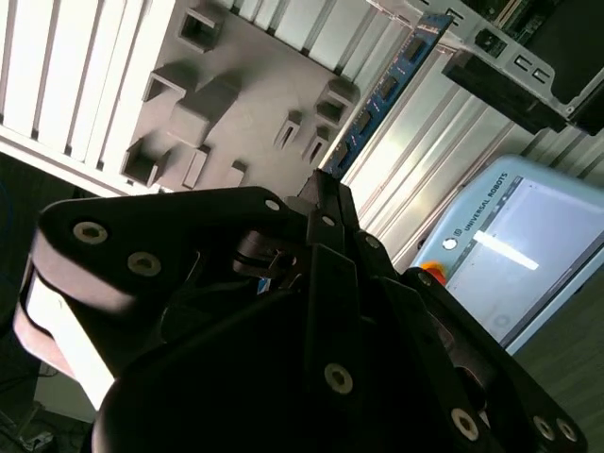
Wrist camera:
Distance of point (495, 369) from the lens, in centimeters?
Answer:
10.0 centimeters
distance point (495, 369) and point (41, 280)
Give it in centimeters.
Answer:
11.2 centimeters
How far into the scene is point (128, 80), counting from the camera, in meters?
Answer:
0.407 meters
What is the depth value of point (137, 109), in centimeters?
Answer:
42.3 centimeters
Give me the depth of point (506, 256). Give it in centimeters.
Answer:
47.3 centimeters
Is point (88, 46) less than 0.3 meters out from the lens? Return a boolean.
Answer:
False
